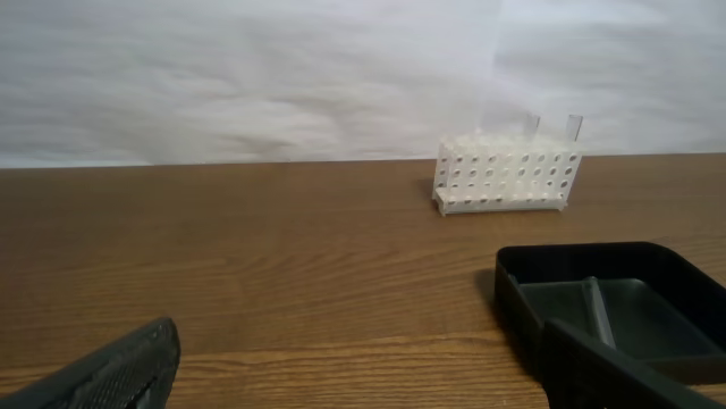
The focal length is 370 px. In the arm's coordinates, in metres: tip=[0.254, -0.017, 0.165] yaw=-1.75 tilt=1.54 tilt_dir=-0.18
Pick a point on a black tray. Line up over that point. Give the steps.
Black tray: at (621, 289)
Spot straight below the gripper: below the image
Error right in the image ≈ 0.259 m
Error up in the image ≈ 0.232 m
Image right, in the arm's axes = (cos(yaw), sin(yaw)) = (cos(-1.75), sin(-1.75)) = (-0.178, -0.984)
Image up, in the arm's axes = (-sin(yaw), cos(yaw)) = (0.984, -0.178)
Move = error right × image right + error up × image up = 0.259 × (-0.178, -0.984) + 0.232 × (0.984, -0.178) = (0.182, -0.296) m
New position = tip + move = (0.254, -0.017) + (0.182, -0.296) = (0.436, -0.313) m
Length of the move = √(0.182² + (-0.296)²) = 0.347 m
Lined up before the move (within 0.02 m)? 0.347 ≥ 0.02, so no
